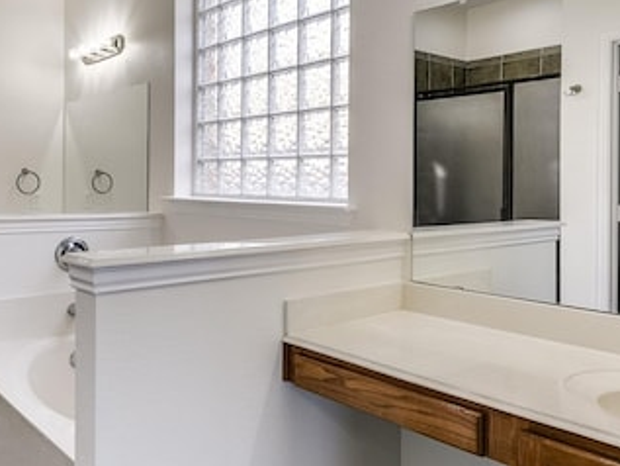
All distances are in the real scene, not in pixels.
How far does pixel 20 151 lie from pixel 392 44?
2.90 metres

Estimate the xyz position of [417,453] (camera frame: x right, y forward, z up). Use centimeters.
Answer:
(34, 217, -72)

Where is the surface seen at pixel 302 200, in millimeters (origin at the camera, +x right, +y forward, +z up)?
(-43, 2751, 148)

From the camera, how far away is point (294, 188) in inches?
112

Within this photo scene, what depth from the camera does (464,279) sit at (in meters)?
2.04

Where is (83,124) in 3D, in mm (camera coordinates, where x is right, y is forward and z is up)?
(-1538, 3987, 734)

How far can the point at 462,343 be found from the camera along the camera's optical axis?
177 centimetres

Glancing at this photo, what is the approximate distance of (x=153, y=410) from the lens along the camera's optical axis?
4.97 feet

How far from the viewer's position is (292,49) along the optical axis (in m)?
2.79

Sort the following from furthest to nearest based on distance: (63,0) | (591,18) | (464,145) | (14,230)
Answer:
(63,0) → (14,230) → (464,145) → (591,18)

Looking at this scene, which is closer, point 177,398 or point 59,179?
point 177,398

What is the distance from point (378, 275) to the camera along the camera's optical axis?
6.82ft

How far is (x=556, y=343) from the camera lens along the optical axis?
179 centimetres

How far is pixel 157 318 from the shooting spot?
4.92ft

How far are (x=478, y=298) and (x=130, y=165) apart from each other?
2.32 metres

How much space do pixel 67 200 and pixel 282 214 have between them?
217 cm

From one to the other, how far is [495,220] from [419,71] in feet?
1.82

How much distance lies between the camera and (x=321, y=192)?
271 cm

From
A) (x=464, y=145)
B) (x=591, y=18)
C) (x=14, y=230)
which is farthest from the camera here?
(x=14, y=230)

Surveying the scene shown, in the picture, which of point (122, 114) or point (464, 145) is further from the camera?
point (122, 114)

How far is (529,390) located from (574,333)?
1.49 feet

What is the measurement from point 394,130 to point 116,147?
6.88 feet

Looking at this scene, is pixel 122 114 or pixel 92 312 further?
pixel 122 114
